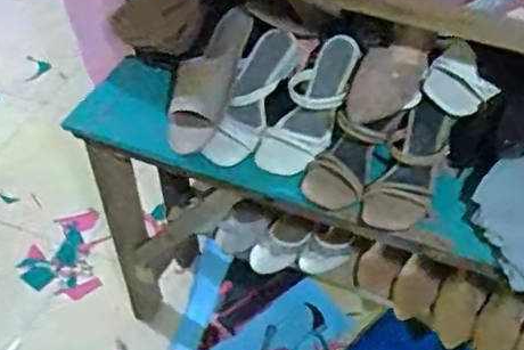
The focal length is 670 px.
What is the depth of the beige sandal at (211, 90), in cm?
102.4
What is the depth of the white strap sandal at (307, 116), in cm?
98.3
